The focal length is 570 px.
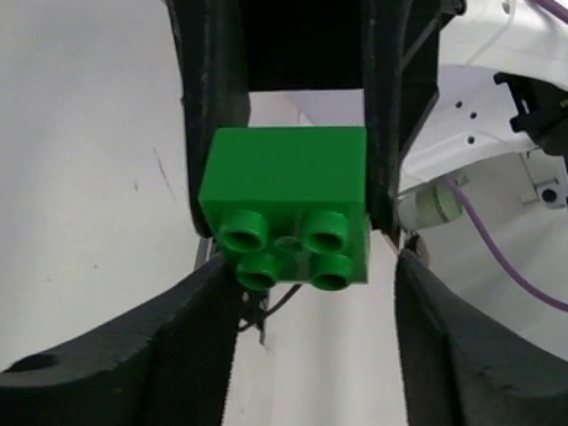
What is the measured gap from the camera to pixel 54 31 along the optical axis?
54.3cm

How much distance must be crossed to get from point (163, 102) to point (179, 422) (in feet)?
1.896

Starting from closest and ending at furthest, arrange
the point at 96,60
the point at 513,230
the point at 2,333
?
the point at 2,333
the point at 96,60
the point at 513,230

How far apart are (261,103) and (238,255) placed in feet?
2.326

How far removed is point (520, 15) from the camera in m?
0.325

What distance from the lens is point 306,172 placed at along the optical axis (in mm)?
110

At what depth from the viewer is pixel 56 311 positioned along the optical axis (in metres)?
0.447

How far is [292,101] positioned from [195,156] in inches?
30.73

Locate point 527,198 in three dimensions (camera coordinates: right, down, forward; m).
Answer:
(0.417, -0.025, 0.938)

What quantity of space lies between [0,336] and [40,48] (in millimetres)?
258

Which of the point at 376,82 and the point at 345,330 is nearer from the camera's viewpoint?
the point at 376,82

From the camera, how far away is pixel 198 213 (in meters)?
0.118

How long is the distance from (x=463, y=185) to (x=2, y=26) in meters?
0.880

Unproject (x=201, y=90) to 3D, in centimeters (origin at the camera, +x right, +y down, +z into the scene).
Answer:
(-1.7, -2.6, 12.3)

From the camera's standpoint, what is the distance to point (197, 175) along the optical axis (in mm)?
119

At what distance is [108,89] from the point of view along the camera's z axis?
1.892ft

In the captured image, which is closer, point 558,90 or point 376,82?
point 376,82

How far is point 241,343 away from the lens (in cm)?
60.8

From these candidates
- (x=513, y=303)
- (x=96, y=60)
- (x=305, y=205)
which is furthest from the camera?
(x=513, y=303)

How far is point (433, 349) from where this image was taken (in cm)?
8.6

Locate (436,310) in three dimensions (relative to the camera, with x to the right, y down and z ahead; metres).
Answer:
(0.027, 0.017, 0.098)

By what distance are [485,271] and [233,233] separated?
1418mm

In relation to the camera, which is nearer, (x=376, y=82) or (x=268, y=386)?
(x=376, y=82)
